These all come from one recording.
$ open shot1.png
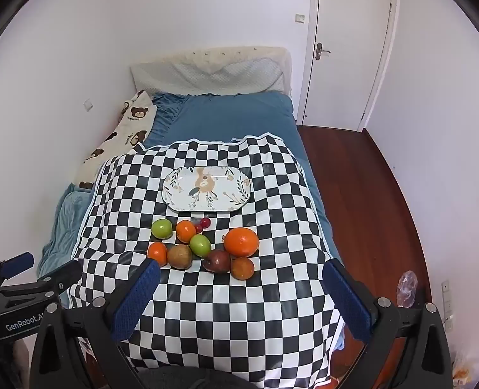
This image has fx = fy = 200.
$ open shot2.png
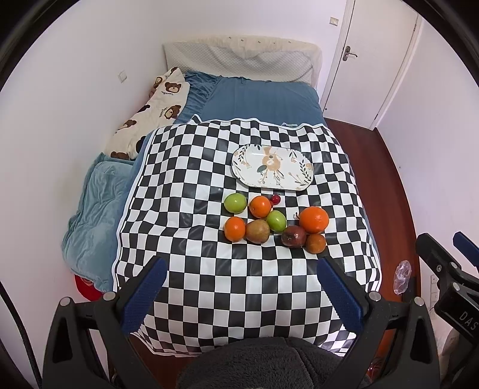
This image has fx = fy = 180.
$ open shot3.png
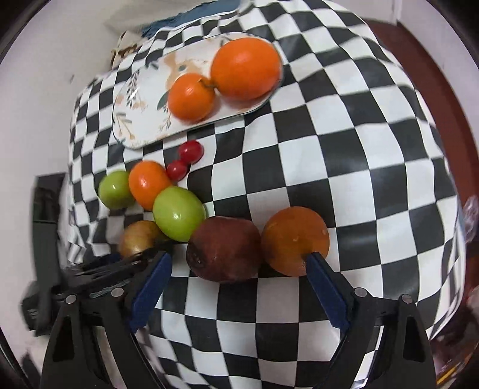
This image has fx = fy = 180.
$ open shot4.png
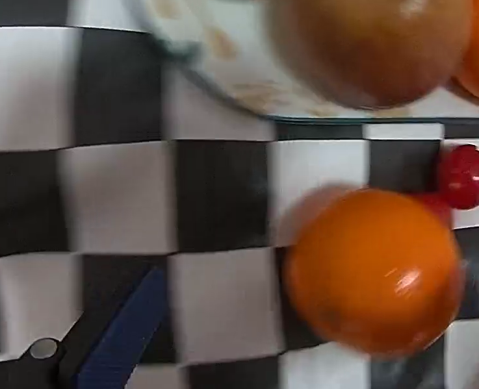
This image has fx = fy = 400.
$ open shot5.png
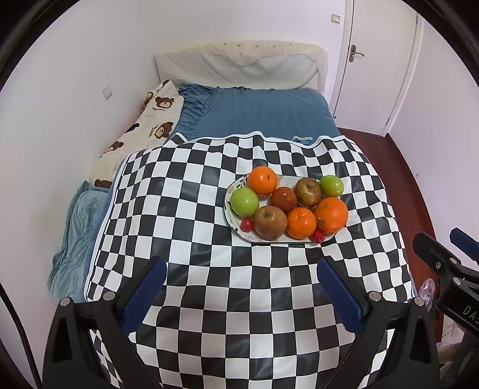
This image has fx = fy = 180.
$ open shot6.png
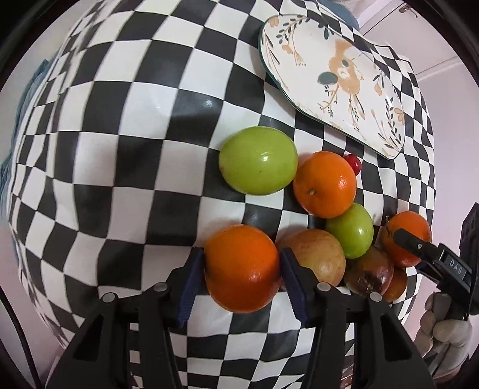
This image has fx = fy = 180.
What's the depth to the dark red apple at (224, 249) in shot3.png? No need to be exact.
Approx. 5 inches
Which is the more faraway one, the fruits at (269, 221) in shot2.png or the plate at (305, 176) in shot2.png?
The plate
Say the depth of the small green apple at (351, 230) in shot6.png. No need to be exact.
Approx. 6 inches
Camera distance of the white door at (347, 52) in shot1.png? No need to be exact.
Approx. 52 inches
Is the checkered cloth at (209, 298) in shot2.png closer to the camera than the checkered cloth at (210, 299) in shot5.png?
No
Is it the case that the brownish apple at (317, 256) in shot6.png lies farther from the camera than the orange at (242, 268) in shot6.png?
Yes
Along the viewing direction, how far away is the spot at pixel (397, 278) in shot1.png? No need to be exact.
Approx. 40 inches
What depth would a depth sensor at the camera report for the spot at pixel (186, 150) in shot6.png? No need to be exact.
Approx. 5 inches
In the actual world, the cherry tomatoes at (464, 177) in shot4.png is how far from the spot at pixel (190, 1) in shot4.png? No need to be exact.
Approx. 5 inches
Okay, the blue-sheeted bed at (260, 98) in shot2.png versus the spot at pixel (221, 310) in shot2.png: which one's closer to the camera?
The spot at pixel (221, 310) in shot2.png
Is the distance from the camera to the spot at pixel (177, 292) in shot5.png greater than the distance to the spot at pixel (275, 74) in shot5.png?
No
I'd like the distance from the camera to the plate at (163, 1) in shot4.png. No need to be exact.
Approx. 5 inches
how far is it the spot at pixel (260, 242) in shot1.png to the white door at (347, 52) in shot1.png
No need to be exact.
Approx. 80 inches
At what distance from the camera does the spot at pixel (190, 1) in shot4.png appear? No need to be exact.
Approx. 5 inches
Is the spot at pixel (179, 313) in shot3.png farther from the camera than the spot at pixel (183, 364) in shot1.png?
No
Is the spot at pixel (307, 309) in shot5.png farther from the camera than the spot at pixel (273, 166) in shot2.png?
No
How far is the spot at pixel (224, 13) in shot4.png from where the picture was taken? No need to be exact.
Approx. 5 inches
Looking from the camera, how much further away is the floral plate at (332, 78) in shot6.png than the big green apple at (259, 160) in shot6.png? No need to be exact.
Approx. 2 inches
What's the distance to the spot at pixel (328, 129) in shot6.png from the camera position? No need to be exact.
Approx. 7 inches
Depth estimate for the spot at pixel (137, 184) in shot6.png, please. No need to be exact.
Approx. 5 inches
